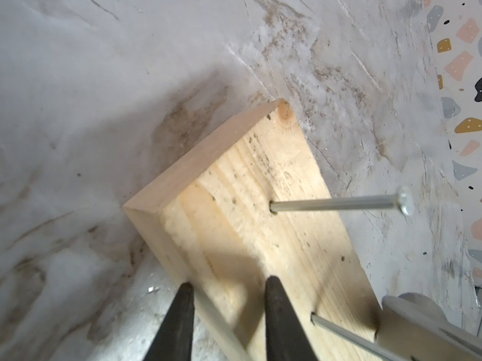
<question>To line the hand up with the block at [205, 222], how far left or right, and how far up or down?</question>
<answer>0.2 inches to the left, 1.3 inches up.</answer>
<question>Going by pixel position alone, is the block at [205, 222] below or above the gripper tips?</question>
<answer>Above.</answer>
